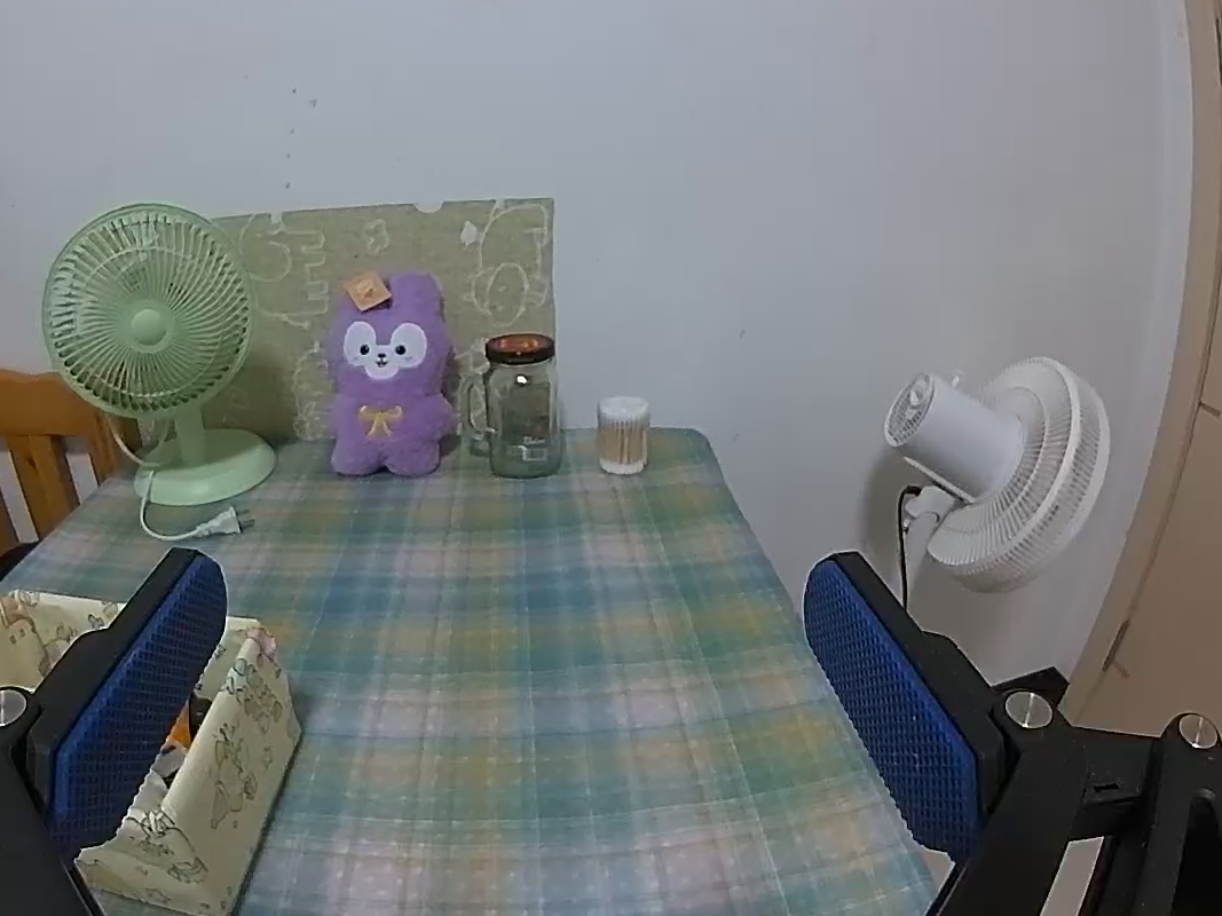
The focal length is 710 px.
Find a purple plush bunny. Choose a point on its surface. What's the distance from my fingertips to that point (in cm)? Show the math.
Where the fingertips would meet: pixel (518, 551), depth ≈ 12.9 cm
Purple plush bunny: pixel (388, 356), depth ≈ 74.0 cm
Forward = object depth - fingertip depth = 74.0 - 12.9 = 61.1 cm
Right of the fingertips ≈ -13.2 cm
Down from the fingertips ≈ -3.7 cm
Total distance = sqrt(forward^2 + right^2 + down^2) = sqrt(61.1^2 + (-13.2)^2 + (-3.7)^2) = 62.6 cm
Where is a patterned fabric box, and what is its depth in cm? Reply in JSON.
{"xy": [184, 847], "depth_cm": 22.9}
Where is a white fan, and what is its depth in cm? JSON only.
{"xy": [1018, 455], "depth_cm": 64.1}
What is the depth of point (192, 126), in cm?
74.1
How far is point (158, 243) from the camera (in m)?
0.592
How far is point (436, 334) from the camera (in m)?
0.763
